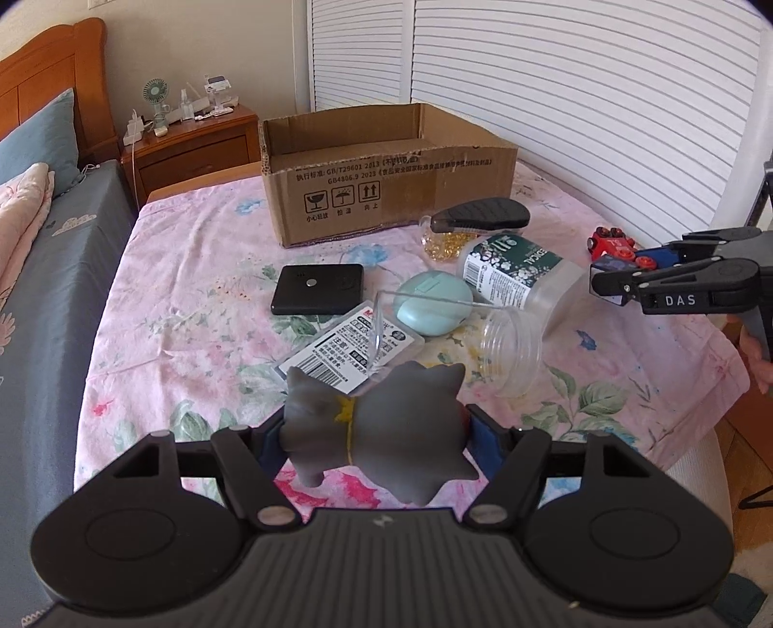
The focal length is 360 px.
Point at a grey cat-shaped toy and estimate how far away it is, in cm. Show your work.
Pixel: (404, 430)
Opposite edges: (279, 440), (467, 431)
Apparent size = √((467 − 279)² + (440 − 431)²) = 188 px
Real size ≈ 6.6 cm
Distance = focal length × real size ÷ apparent size = 360 × 6.6 ÷ 188 = 12.6 cm
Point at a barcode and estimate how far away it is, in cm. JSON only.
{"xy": [471, 269], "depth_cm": 25.4}
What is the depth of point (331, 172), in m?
0.28
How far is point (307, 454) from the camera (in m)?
0.12
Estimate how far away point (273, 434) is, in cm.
11.5
